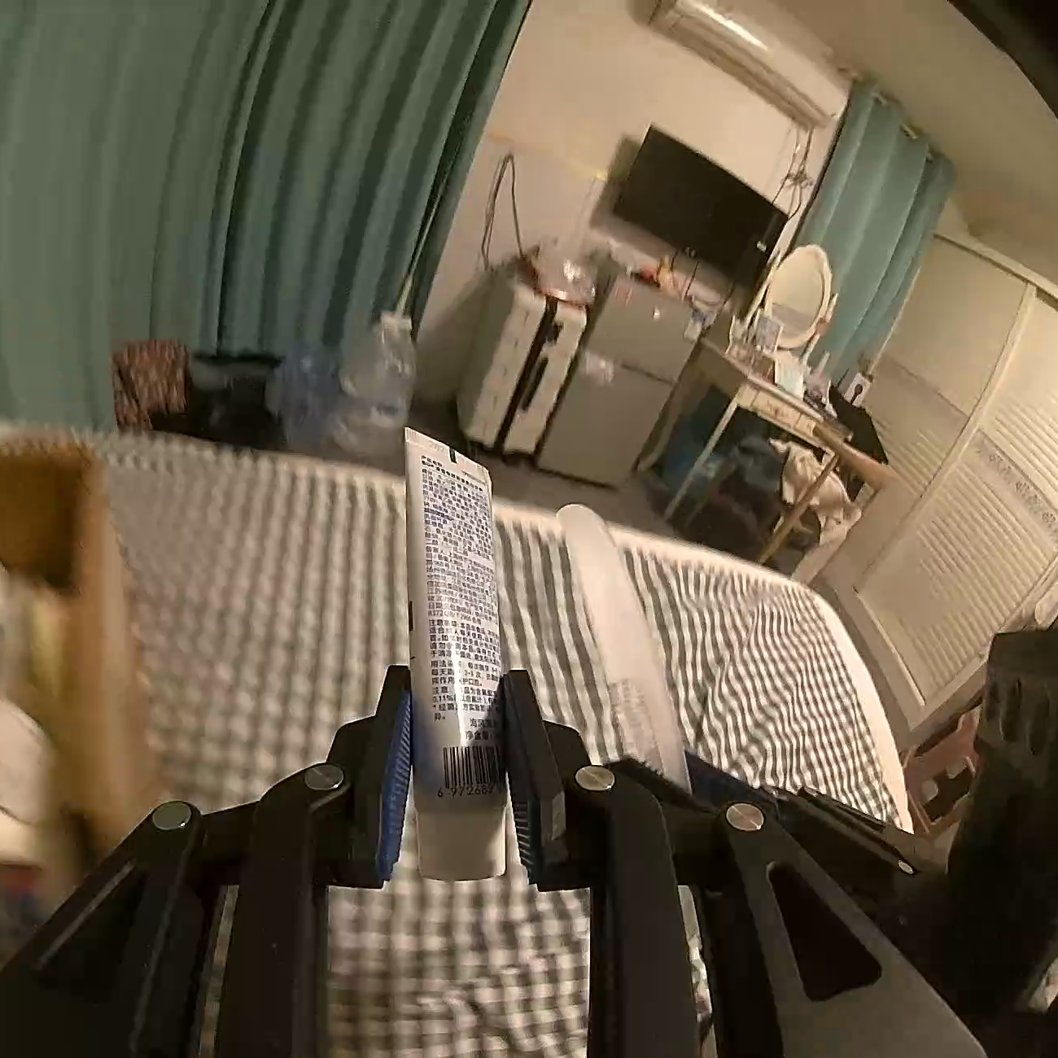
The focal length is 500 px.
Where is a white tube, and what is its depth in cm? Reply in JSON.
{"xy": [458, 776], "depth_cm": 10.3}
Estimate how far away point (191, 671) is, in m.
0.303
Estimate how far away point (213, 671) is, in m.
0.309
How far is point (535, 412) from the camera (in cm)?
162.8
